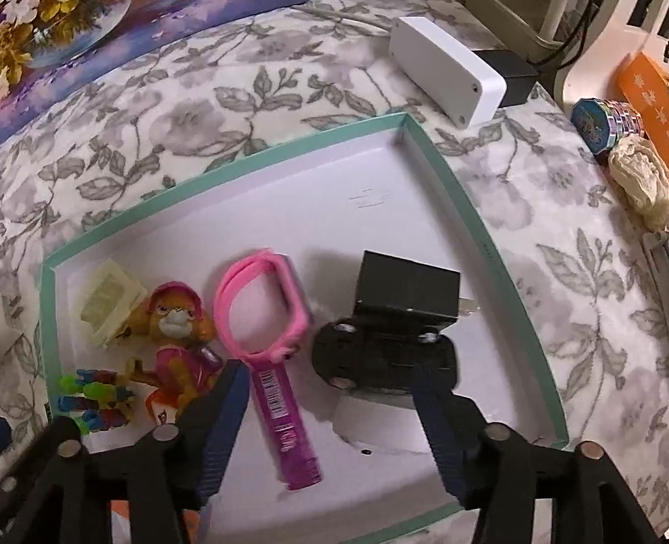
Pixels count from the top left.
Input: Is it more than 9 inches from the camera to the black toy car @ (382, 355)? True or false?
Output: False
Input: camera to the black charger @ (407, 288) distance pls
In inches, please.
Output: Approx. 6.2 inches
Input: Of the surface at (101, 92) and the surface at (96, 304), which has the smaller depth?
Output: The surface at (96, 304)
Input: What's the range from the camera to the surface at (347, 305) (inches)?
Output: Approx. 7.7 inches
Input: How much distance separates the camera from the surface at (575, 369) (inches)?
Output: Approx. 7.0 inches
Input: Compare the depth of the surface at (236, 475) and the surface at (459, 241). Which is farther?
Output: The surface at (459, 241)
Input: Camera-to-surface at (594, 321) range (inches)?
Output: Approx. 7.3 inches
